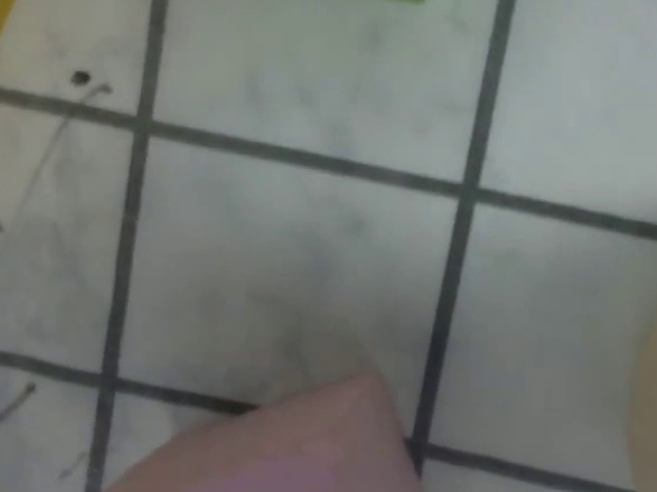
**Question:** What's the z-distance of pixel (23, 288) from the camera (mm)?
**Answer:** Somewhere near 170 mm.

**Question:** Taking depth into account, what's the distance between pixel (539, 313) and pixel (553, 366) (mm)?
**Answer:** 8 mm

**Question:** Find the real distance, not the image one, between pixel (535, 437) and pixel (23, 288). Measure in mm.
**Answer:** Close to 81 mm.

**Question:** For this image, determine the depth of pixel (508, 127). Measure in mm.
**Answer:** 149 mm from the camera.

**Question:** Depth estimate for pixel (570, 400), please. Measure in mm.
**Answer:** Around 153 mm.

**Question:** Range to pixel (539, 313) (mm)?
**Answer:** Roughly 152 mm from the viewpoint.

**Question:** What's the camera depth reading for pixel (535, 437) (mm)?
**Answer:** 155 mm.

